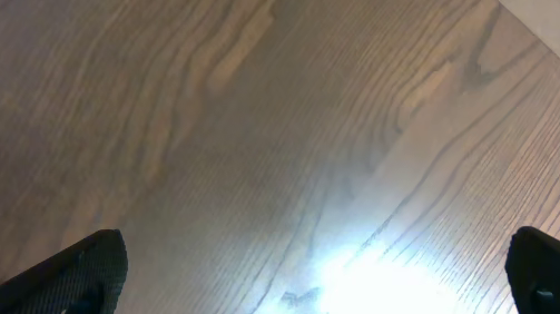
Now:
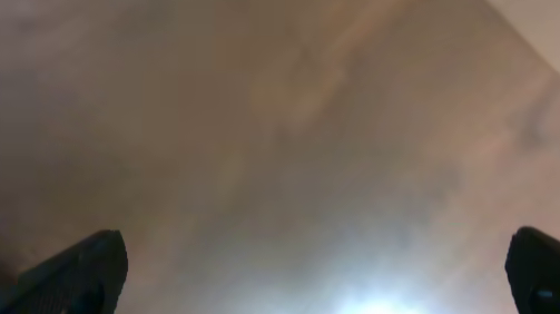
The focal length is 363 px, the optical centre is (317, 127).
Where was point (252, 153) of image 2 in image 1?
[178, 119]
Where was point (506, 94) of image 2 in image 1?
[447, 31]
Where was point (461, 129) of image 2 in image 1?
[401, 73]
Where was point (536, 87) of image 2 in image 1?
[478, 21]
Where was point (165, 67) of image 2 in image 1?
[68, 35]
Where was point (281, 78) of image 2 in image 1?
[200, 35]
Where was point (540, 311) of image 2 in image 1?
on the gripper
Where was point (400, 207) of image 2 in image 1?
[342, 161]
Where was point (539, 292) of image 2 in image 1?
on the gripper
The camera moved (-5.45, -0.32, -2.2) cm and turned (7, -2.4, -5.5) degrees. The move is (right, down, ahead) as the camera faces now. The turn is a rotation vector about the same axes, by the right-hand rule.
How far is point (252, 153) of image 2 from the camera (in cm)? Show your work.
Match in image 1: (178, 119)
Lens distortion: small
With the camera's turn undone = (178, 119) rotated by (-7, 2.4, 5.5) degrees = (194, 151)
Parallax in x = 194 - 252 = -58 px
Pixels from centre = 194 - 317 = -123 px
Depth = (focal length * move right - pixels from centre * move ahead) / parallax = (363 * (-5.45) - (-123) * (-2.2)) / (-58) = (-1978.35 - 270.6) / (-58) = -2248.95 / (-58) = 38.8 cm
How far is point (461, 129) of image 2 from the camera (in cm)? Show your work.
Match in image 1: (401, 73)
Lens distortion: small
With the camera's turn undone = (401, 73) rotated by (-7, 2.4, 5.5) degrees = (419, 126)
Parallax in x = 419 - 461 = -42 px
Pixels from centre = 419 - 317 = 102 px
Depth = (focal length * move right - pixels from centre * move ahead) / parallax = (363 * (-5.45) - 102 * (-2.2)) / (-42) = (-1978.35 - (-224.4)) / (-42) = -1753.95 / (-42) = 41.8 cm
